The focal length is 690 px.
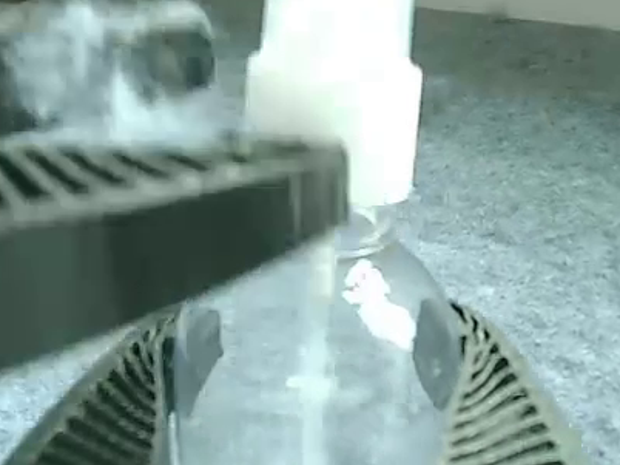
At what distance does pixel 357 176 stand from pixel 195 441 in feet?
0.148

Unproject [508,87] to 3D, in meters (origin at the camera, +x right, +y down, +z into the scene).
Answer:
(0.120, -0.088, 0.413)

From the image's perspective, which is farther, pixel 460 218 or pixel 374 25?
pixel 460 218

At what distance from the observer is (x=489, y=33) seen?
47.7 centimetres

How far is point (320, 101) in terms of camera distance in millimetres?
87

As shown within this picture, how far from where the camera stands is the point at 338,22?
3.30 inches

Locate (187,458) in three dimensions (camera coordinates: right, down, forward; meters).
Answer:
(-0.018, 0.032, 0.104)

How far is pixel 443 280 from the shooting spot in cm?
29.6

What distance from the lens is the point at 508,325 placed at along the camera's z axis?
0.891 ft

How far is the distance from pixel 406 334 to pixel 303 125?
3.4 cm

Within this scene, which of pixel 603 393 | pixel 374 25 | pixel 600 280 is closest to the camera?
pixel 374 25

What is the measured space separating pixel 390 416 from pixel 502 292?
0.643ft

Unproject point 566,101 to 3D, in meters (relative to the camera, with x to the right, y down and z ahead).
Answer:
(0.146, -0.074, 0.388)

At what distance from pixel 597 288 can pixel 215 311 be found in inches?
8.51

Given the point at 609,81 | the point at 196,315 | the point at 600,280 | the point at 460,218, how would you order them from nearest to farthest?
the point at 196,315 → the point at 600,280 → the point at 460,218 → the point at 609,81

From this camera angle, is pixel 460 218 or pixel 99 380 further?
pixel 460 218

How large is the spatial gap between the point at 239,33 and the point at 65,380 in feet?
1.141

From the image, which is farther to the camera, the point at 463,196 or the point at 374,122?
the point at 463,196

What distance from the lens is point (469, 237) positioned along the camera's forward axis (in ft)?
1.033

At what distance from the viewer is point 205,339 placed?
0.104 m

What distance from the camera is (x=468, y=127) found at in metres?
0.387

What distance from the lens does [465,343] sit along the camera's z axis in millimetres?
112

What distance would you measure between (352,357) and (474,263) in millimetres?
212
